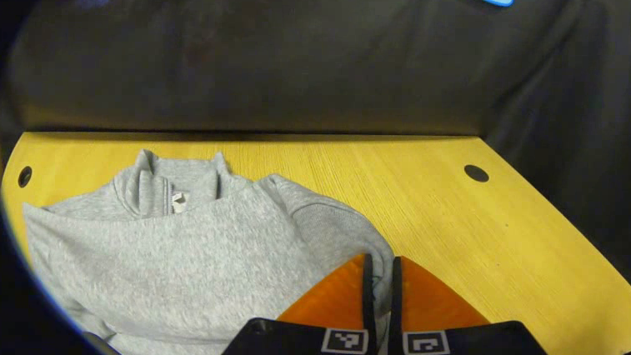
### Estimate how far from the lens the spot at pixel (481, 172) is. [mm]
425 mm

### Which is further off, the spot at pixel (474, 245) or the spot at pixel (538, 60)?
the spot at pixel (538, 60)

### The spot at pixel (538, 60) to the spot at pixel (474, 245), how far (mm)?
452 mm

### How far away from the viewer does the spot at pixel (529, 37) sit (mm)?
310 mm

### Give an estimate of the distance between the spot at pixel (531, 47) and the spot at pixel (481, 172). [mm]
312 mm

